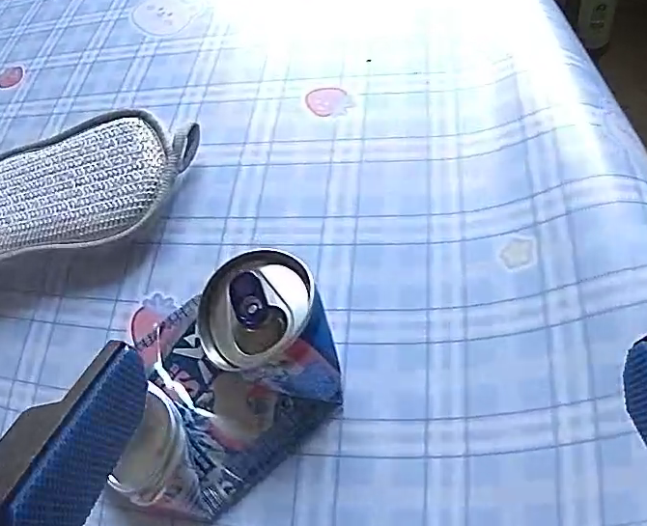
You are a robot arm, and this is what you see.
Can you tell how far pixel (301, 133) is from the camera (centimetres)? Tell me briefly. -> About 33.1 cm from the camera.
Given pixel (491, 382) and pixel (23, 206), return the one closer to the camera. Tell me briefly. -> Should be pixel (491, 382).
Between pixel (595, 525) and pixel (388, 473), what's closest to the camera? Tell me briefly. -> Pixel (595, 525).
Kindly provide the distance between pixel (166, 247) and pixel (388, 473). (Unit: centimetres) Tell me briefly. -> Close to 16.1 cm.
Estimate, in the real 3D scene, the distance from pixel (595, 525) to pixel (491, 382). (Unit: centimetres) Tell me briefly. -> Around 7.5 cm.
